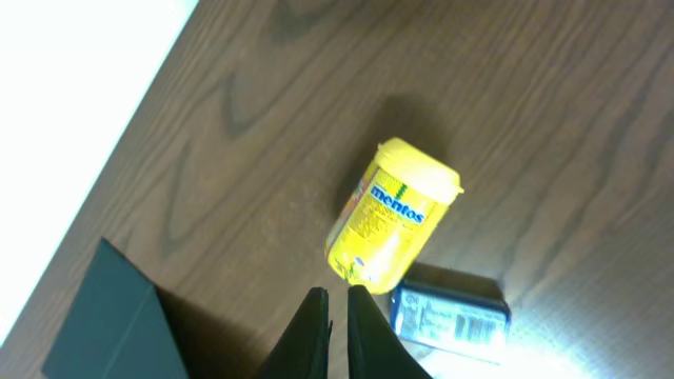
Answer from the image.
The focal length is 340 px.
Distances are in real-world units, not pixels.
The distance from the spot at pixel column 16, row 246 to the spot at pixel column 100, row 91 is 20.1cm.
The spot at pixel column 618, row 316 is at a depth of 22.0cm.
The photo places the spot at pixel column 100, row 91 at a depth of 30.3cm.
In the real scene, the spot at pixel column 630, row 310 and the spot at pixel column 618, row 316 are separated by 0.8cm, point to point.
